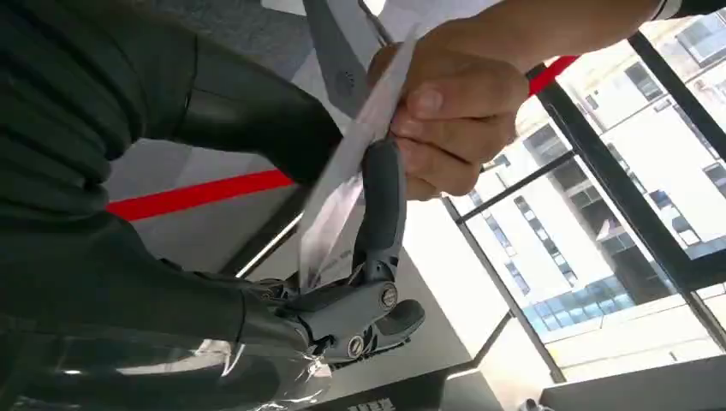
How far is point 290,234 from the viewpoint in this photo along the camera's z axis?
405.7 cm
